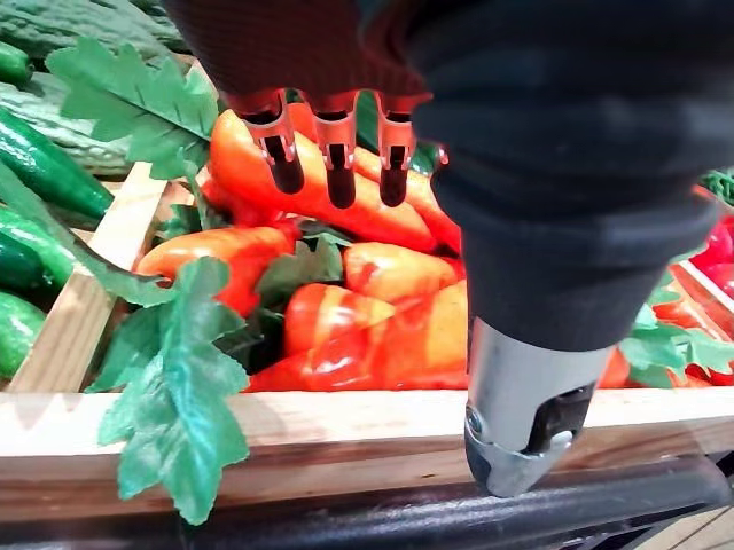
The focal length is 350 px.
Seen from the camera, which is farther off, the spot at pixel 516,290 or the spot at pixel 192,403? Tell me briefly. -> The spot at pixel 192,403 sits farther back.
Which sits closer to the camera, the spot at pixel 194,378 or the spot at pixel 145,496, in this frame? Tell me briefly. -> Closer: the spot at pixel 194,378
depth check: the spot at pixel 470,88 vs the spot at pixel 181,30, which is farther
Tell me briefly. -> It would be the spot at pixel 181,30.
I'd like the distance from the camera to the spot at pixel 477,314. (Unit: m) Tell me briefly. -> 0.075 m or so.
